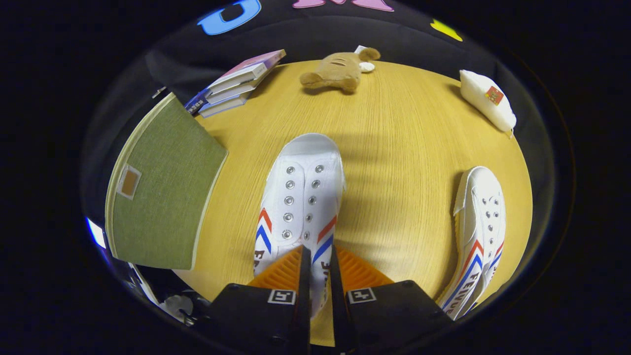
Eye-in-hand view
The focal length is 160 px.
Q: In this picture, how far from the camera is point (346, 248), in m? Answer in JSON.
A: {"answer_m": 0.165}
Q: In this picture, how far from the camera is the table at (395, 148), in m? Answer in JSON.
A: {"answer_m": 0.208}
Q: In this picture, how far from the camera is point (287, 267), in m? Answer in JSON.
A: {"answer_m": 0.102}
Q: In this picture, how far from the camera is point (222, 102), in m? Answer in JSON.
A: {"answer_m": 0.310}
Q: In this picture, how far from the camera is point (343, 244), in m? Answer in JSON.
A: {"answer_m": 0.166}
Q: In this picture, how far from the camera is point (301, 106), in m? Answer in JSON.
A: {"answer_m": 0.295}
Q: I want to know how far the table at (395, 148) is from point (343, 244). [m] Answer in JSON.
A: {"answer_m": 0.163}
